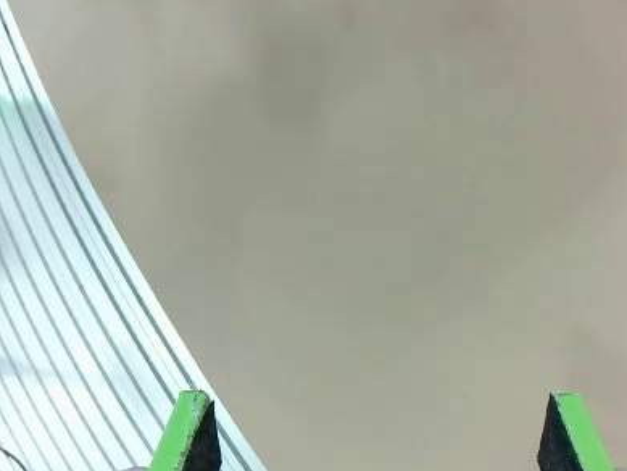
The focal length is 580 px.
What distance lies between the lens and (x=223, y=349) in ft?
1.552

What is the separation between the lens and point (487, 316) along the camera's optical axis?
0.434m

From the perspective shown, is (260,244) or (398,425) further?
(260,244)

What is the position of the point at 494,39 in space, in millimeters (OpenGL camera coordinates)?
(149, 165, -457)

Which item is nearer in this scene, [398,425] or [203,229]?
[398,425]

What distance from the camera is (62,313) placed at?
0.673 metres

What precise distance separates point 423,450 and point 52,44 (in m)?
0.525

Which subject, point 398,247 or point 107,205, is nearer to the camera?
point 398,247

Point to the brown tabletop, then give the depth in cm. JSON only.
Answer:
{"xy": [406, 179], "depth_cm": 45.9}

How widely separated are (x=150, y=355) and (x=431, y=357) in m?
0.344

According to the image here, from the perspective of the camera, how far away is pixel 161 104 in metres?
0.511

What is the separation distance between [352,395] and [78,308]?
386mm

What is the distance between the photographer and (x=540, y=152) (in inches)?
17.29

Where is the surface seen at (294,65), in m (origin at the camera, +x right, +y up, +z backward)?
(-0.018, 0.145, -0.489)

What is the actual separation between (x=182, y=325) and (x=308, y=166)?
168 mm

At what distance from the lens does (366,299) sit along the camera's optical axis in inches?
17.89

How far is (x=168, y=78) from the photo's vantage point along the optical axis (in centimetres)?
51.3

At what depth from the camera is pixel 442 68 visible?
46.3 centimetres
